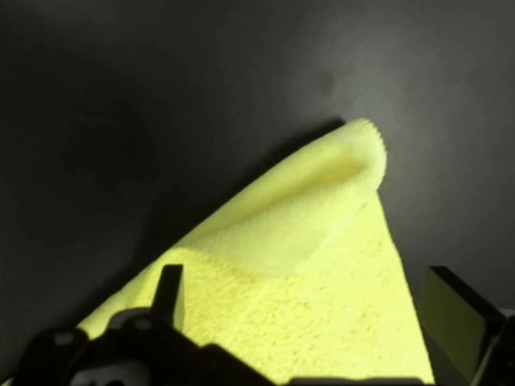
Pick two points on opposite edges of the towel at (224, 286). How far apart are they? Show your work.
Physical span ≈ 15.7 cm
Edge pixels: (90, 315), (396, 251)
Apparent span = sqrt((396 - 90)^2 + (315 - 251)^2) = 313 px
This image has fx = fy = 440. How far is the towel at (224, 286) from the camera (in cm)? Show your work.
Depth = focal length * physical span / apparent span = 440 * 15.7 / 313 = 22.1 cm
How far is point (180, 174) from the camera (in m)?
0.201
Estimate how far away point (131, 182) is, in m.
0.197
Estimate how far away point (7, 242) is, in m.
0.193
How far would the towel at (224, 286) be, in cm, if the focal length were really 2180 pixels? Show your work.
Depth = focal length * physical span / apparent span = 2180 * 15.7 / 313 = 109.3 cm
